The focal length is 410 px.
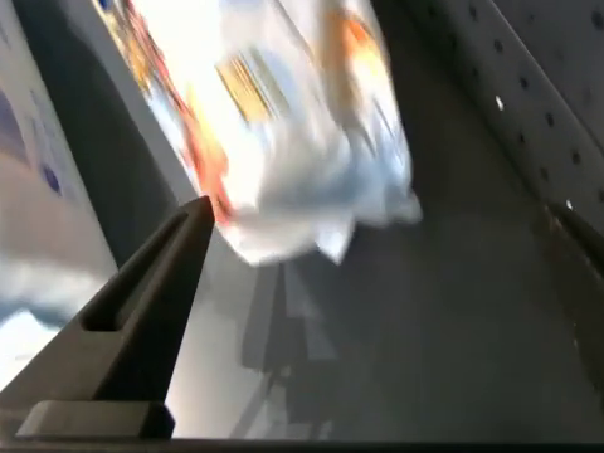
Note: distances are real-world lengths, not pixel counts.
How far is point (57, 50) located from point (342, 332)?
19.2cm

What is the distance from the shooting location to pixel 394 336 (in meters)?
0.20

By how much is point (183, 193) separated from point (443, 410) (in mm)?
161

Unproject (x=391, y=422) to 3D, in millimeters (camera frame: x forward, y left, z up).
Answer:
(189, -42, -91)

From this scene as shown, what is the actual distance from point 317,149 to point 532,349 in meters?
0.17

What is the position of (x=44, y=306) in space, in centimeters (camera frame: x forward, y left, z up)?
(14.0, 8.3, -2.6)

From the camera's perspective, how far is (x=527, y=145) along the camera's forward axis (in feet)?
0.70

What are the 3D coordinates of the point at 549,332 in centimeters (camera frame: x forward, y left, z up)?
(20.8, -13.1, -5.7)

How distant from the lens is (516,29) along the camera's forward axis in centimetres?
19.5

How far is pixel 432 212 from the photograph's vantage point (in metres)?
0.21

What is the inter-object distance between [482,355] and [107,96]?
22.2 cm

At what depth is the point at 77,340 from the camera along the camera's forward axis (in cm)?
8.2

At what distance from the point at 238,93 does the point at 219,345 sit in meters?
0.12

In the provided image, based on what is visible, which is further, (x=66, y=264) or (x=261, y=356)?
(x=261, y=356)

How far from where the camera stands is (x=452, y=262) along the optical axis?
0.691 ft

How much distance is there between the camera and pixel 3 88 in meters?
0.13

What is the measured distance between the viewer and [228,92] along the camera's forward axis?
0.12m

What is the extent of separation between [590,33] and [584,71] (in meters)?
0.02

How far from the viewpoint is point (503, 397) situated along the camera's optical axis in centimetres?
19.8

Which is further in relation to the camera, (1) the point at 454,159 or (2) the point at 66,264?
(1) the point at 454,159

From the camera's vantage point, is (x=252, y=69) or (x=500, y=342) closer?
(x=252, y=69)
